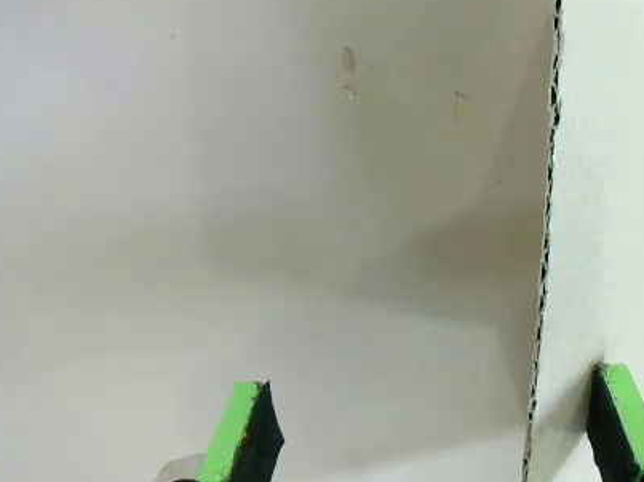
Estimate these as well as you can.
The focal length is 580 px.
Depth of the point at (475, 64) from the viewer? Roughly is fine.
I'd say 25 cm.
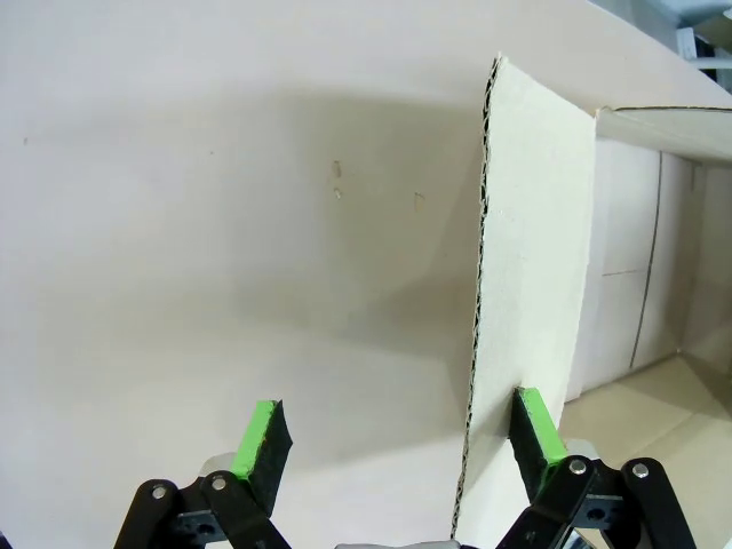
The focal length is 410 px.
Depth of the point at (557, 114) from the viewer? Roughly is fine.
I'd say 13 cm.
